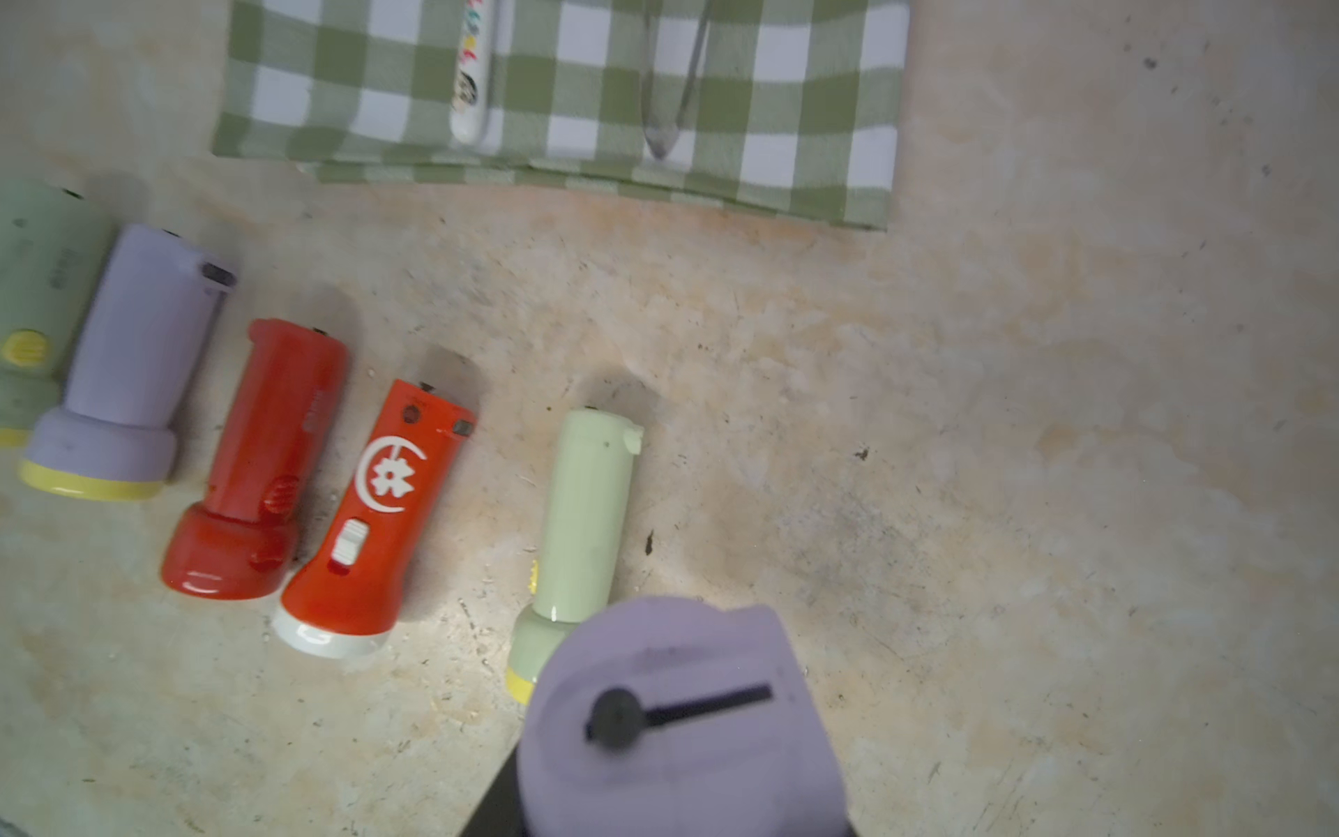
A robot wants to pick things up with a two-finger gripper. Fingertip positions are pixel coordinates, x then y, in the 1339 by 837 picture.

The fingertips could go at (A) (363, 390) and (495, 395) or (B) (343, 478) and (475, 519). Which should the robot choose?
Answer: B

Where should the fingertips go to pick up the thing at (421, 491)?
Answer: [[344, 476], [471, 531]]

